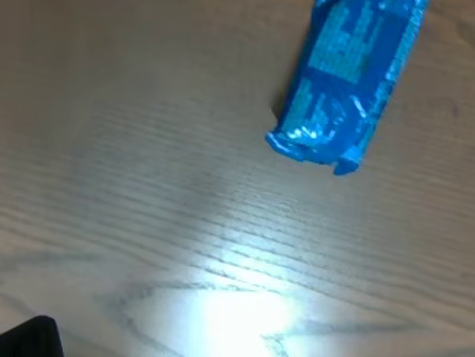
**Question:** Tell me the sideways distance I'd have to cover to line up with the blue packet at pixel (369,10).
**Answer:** Right: 4.4 centimeters

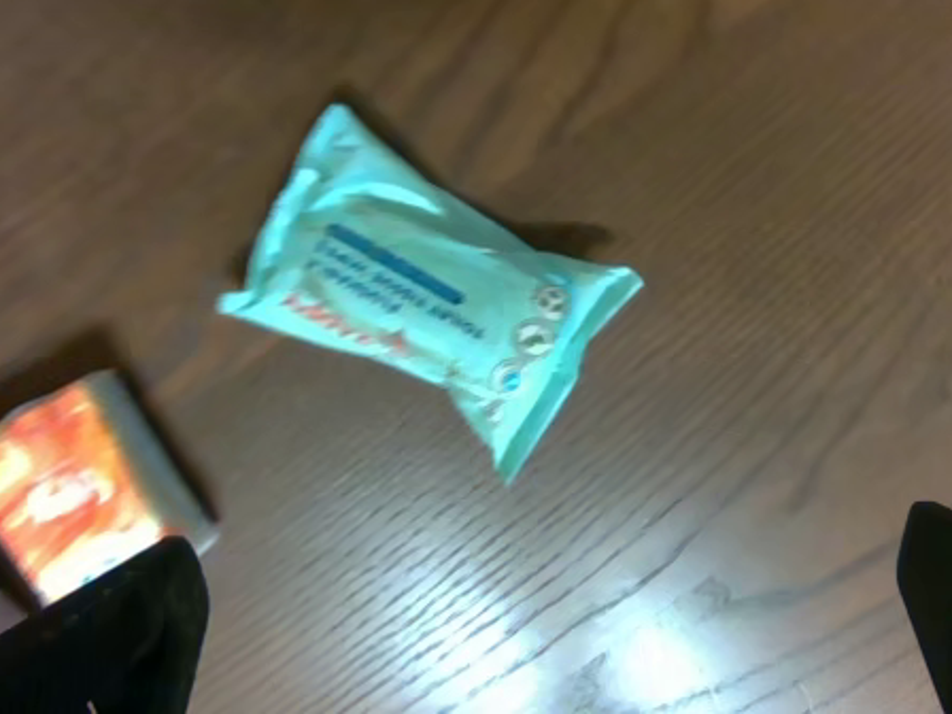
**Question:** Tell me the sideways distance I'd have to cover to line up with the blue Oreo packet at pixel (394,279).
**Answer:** Left: 4.6 centimeters

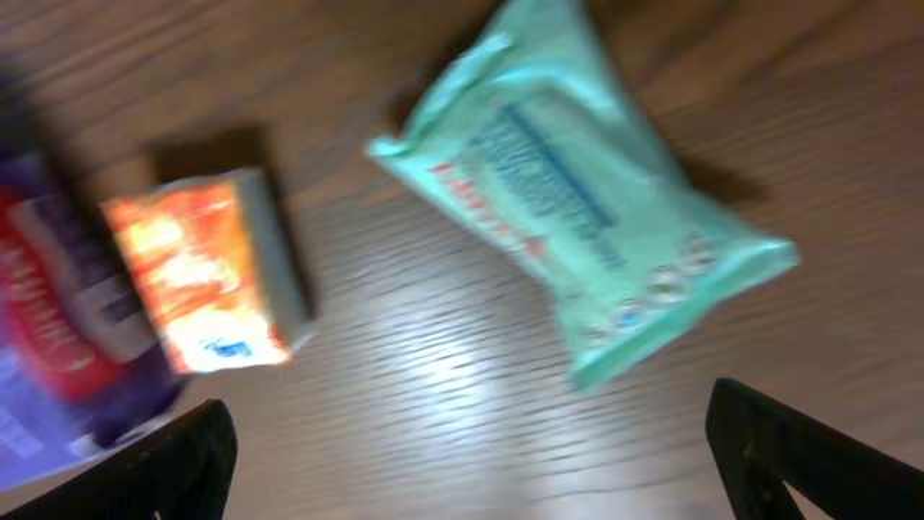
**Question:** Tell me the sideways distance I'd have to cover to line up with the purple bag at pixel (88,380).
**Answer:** Left: 14.5 centimeters

